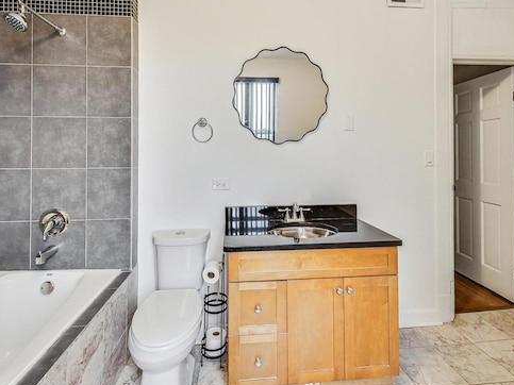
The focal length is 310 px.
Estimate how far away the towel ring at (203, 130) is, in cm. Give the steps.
Edge pixels: (202, 117), (202, 143)
Real size ≈ 17.6 cm
Apparent size = 143 - 117 = 26 px
Distance from the camera = focal length * real size / apparent size = 310 * 17.6 / 26 = 209.8 cm
